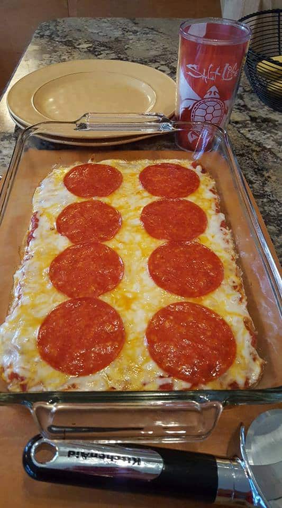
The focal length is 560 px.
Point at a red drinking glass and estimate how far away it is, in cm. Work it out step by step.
Pixel: (209, 69)
Edge pixels: (191, 142), (220, 18)
Size in pixels = √((220 − 191)² + (142 − 18)²) = 127 px
Physical size ≈ 14.1 cm
Depth = focal length × physical size / size in pixels = 560 × 14.1 / 127 = 62.2 cm
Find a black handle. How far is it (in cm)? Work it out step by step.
Pixel: (164, 482)
Edge pixels: (23, 460), (216, 478)
Size in pixels = √((216 − 23)² + (478 − 460)²) = 194 px
Physical size ≈ 14.2 cm
Depth = focal length × physical size / size in pixels = 560 × 14.2 / 194 = 41.0 cm
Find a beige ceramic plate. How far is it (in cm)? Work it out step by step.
Pixel: (89, 93)
Edge pixels: (7, 99), (173, 87)
Size in pixels = √((173 − 7)² + (99 − 87)²) = 166 px
Physical size ≈ 22.1 cm
Depth = focal length × physical size / size in pixels = 560 × 22.1 / 166 = 74.6 cm
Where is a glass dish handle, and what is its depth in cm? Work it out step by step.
Pixel: (127, 421)
Edge pixels: (35, 421), (218, 419)
Size in pixels = √((218 − 35)² + (421 − 419)²) = 183 px
Physical size ≈ 14.7 cm
Depth = focal length × physical size / size in pixels = 560 × 14.7 / 183 = 45.0 cm
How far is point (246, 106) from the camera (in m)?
0.784
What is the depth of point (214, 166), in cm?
66.6
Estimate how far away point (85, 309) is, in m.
0.507
